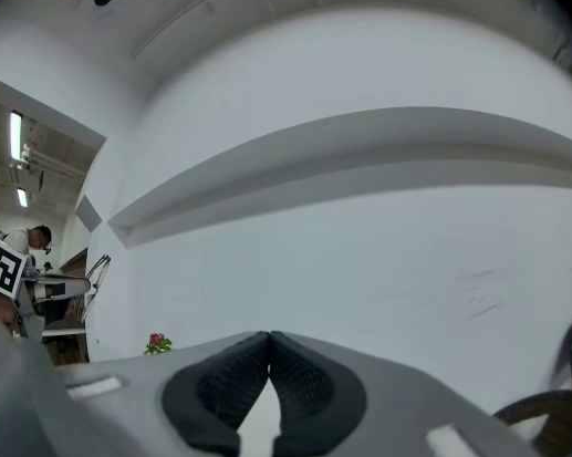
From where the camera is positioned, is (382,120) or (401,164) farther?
(401,164)

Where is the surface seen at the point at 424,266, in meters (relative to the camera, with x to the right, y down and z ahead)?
(0.376, 0.090, 0.380)

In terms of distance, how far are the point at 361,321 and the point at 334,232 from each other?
0.837 feet

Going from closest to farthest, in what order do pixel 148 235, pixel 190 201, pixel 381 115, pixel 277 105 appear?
1. pixel 381 115
2. pixel 277 105
3. pixel 190 201
4. pixel 148 235

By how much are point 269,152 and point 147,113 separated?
1.40 m

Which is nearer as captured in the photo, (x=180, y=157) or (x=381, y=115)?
(x=381, y=115)

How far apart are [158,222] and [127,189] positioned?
0.855 ft

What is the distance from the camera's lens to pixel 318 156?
0.54m

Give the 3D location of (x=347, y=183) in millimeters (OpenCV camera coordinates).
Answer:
(194, -144, 511)

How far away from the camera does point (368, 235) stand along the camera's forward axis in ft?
1.47

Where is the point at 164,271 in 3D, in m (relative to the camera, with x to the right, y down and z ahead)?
(-0.570, 0.192, 0.648)

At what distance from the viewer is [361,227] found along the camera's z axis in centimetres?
46.2

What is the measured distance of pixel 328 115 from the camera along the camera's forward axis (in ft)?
1.29

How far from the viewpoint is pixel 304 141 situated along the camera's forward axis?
0.47m

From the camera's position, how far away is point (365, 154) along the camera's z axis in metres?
0.52

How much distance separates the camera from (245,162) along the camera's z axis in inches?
20.95

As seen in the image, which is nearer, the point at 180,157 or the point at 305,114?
the point at 305,114

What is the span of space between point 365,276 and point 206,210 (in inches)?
24.92

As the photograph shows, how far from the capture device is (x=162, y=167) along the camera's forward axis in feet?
1.90

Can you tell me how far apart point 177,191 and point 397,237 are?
0.81m

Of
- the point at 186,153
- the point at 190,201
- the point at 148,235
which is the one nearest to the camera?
the point at 186,153

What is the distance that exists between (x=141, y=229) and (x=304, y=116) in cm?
105.4

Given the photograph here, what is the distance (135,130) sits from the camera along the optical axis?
0.99 meters
